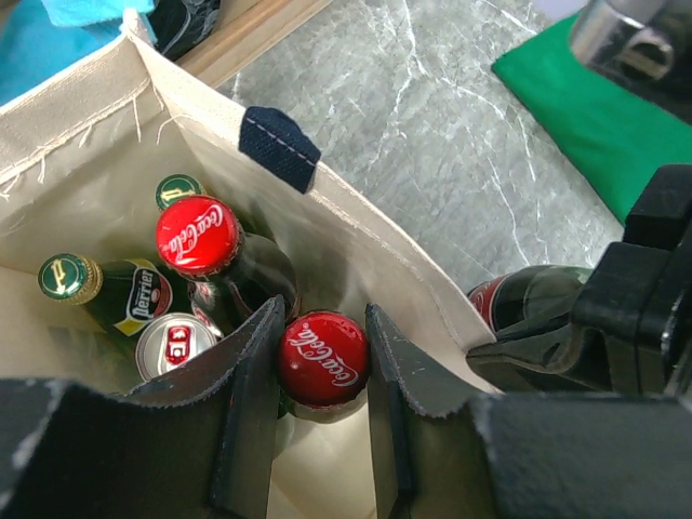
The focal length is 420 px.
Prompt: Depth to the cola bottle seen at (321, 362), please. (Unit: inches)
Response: Approximately 4.5 in.

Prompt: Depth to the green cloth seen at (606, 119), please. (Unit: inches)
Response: Approximately 18.2 in.

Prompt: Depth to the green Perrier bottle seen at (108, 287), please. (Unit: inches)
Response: Approximately 10.1 in.

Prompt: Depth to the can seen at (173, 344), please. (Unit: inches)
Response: Approximately 10.7 in.

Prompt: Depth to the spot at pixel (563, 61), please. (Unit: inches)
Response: Approximately 18.4 in.

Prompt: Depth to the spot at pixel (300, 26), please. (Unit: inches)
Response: Approximately 19.3 in.

